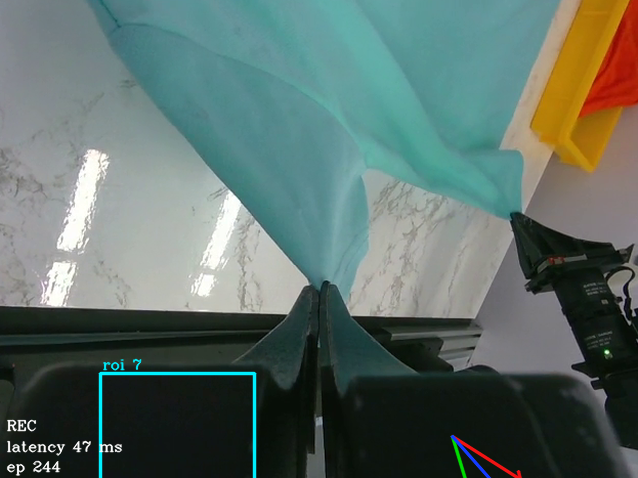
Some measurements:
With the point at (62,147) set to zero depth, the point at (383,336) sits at 32.5 cm.
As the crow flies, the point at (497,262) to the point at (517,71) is 35.9 cm.
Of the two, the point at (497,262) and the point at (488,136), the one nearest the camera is the point at (488,136).
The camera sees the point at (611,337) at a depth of 44.2 cm.
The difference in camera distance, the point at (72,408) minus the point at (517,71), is -49.9 cm.
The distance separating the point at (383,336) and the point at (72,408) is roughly 53.5 cm.
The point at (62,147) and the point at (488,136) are 50.1 cm apart.
